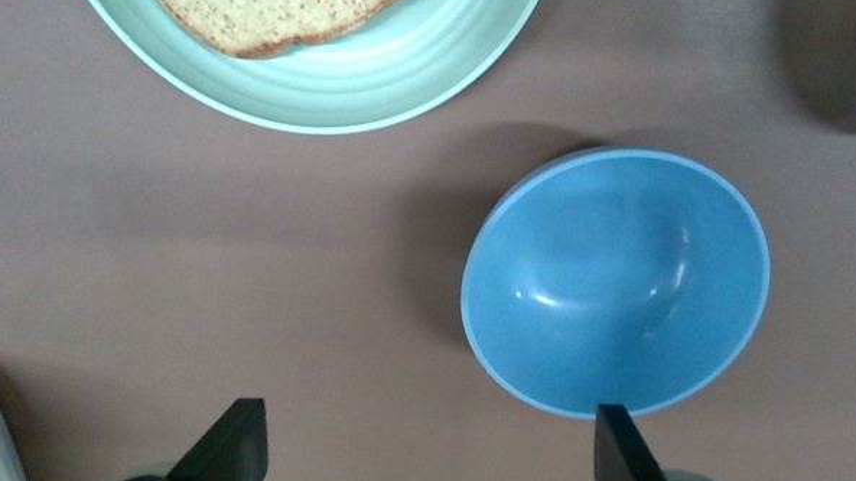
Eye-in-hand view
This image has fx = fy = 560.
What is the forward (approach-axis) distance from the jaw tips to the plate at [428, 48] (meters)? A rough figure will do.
0.09 m along the approach axis.
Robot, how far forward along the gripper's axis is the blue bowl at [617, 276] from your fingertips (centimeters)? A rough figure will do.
Still 13 cm.
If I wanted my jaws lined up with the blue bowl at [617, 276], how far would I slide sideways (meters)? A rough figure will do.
It comes to 0.09 m right.
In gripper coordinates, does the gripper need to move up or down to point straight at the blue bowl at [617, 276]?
Move up.
